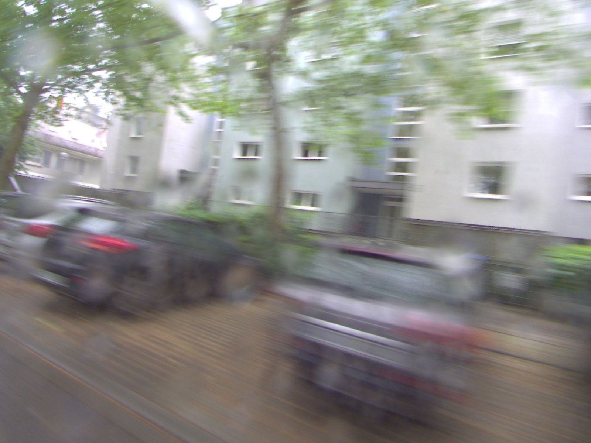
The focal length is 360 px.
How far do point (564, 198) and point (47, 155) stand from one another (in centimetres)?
4084

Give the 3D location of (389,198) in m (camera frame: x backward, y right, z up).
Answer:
(-20.86, 5.38, 1.30)

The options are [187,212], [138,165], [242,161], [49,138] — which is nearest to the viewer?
[187,212]

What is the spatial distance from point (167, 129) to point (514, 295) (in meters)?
22.7

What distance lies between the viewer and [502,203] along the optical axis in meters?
14.0

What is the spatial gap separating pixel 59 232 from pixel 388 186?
15.4 m

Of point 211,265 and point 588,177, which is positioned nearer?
point 211,265

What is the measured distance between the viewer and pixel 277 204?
350 inches

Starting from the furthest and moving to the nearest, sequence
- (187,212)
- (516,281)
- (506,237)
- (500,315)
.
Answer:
(187,212), (506,237), (516,281), (500,315)

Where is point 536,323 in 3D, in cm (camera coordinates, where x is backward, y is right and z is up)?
(-898, 605, -246)

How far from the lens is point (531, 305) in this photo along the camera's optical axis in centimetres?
1178

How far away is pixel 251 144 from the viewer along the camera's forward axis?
2325cm

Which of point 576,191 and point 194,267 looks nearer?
point 194,267

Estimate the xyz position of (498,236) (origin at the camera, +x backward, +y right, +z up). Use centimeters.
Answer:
(-1262, 710, -50)

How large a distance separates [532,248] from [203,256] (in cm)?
1120

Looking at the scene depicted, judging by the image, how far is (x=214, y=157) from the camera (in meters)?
27.6

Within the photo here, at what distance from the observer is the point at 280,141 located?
917 cm

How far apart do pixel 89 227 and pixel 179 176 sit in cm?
2216

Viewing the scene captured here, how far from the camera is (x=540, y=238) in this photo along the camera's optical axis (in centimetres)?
1198

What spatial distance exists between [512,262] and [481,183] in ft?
21.6

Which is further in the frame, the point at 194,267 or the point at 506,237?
the point at 506,237

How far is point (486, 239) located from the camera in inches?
505

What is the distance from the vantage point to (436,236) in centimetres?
1157
